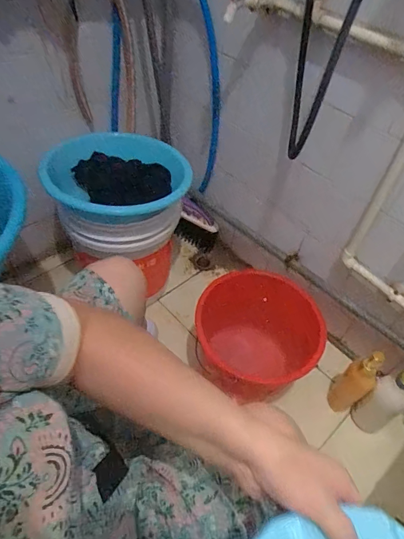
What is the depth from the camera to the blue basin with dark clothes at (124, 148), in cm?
93.6
